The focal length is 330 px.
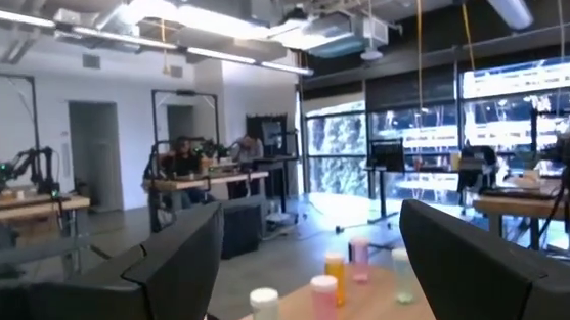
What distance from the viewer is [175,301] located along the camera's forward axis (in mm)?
71

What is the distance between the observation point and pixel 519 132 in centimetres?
374.4

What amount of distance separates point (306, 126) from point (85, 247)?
3.643 m

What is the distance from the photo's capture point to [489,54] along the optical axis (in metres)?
3.919

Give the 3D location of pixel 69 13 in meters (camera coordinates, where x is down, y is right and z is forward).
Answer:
(-1.709, -2.523, 3.788)

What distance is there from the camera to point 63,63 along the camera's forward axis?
185.73 inches

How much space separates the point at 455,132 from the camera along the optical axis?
163.83 inches

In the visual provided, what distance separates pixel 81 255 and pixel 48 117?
9.730 ft

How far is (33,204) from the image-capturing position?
228.5 centimetres

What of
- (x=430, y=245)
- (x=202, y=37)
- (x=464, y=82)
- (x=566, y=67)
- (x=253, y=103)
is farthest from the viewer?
(x=253, y=103)

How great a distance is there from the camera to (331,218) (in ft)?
14.931

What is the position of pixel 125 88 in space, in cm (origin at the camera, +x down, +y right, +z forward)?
(-111.5, -248.8, 509.8)

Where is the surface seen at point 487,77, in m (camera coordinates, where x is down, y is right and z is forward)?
(-0.984, 2.402, 3.927)

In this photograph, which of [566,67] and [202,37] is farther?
[202,37]

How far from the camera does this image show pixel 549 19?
3545 millimetres

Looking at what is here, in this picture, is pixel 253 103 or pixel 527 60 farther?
pixel 253 103

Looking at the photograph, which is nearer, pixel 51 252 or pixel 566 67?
pixel 51 252

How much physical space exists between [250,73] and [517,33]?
3.490 metres

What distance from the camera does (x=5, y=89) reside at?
335.4 centimetres

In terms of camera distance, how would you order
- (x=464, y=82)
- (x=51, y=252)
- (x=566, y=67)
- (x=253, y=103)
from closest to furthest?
1. (x=51, y=252)
2. (x=566, y=67)
3. (x=464, y=82)
4. (x=253, y=103)

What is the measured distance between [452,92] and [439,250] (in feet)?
15.323

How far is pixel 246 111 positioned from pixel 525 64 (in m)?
3.611

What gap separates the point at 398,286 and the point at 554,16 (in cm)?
444.5
